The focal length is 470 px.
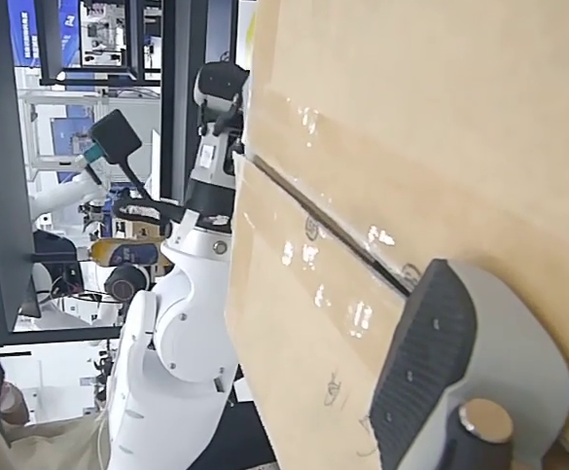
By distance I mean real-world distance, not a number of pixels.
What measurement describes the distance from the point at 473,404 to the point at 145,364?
360mm

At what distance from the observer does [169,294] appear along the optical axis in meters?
0.40

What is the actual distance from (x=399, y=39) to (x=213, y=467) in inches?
37.40

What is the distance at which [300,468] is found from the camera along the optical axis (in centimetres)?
19.6

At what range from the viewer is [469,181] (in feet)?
0.35

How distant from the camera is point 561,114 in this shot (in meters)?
0.09

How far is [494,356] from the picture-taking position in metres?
0.08

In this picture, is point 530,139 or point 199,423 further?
point 199,423

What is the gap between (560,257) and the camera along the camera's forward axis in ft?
0.30

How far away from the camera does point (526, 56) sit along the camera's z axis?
9.2 centimetres

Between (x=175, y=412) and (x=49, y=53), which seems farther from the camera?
(x=49, y=53)

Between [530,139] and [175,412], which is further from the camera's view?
[175,412]

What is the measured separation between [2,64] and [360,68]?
0.84 metres

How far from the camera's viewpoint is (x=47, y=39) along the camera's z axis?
150.5 centimetres

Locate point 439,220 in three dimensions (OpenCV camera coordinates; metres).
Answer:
(0.036, -0.003, 0.115)

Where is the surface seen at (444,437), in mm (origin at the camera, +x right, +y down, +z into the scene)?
(24, 31, 74)

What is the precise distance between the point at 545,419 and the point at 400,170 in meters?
0.07

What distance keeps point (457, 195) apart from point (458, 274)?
2.4 centimetres

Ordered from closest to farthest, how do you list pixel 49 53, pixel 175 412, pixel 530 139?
pixel 530 139, pixel 175 412, pixel 49 53

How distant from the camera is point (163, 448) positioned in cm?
41.8

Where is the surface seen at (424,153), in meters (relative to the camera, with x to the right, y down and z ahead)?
(0.033, -0.019, 0.119)

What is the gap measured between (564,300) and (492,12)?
5.7 centimetres

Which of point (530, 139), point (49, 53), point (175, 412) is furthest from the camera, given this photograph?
point (49, 53)
